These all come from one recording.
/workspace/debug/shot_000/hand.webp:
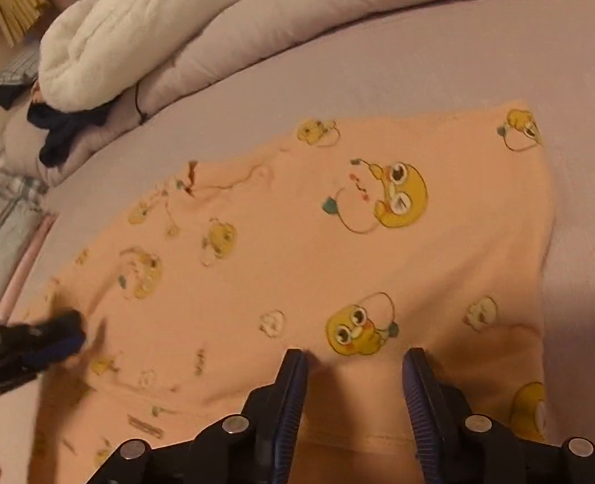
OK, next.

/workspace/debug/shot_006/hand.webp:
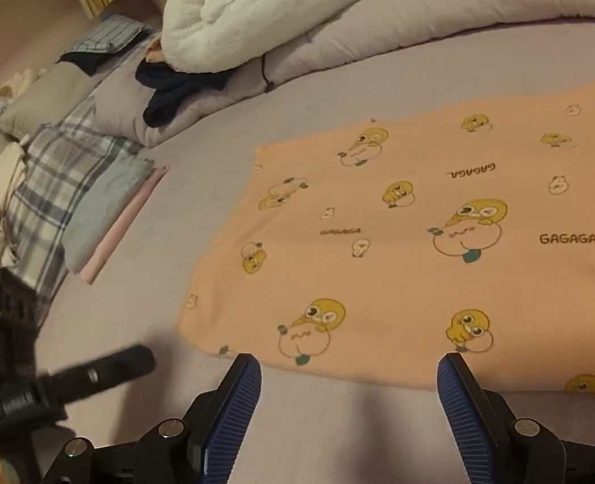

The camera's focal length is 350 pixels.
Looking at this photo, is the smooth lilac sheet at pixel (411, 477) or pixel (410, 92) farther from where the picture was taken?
pixel (410, 92)
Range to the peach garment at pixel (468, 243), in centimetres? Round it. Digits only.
18
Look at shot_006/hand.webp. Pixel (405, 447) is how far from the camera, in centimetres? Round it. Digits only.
14
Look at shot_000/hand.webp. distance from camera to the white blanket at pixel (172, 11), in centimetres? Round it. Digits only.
34
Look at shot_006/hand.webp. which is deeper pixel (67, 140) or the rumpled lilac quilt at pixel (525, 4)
pixel (67, 140)
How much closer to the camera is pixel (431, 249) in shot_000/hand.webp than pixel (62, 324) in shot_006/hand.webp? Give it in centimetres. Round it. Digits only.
41
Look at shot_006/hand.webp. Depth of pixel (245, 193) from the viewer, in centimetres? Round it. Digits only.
36
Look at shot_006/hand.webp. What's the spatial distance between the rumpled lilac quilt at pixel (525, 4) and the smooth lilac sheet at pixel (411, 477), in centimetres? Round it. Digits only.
46
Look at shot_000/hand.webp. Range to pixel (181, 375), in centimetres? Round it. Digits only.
15
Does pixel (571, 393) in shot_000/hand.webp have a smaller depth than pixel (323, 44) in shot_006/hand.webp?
yep
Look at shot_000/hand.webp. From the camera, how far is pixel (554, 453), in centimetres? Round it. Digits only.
5
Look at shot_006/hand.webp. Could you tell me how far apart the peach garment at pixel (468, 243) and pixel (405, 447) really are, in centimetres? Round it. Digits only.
11
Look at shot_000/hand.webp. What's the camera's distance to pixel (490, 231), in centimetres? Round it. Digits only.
10
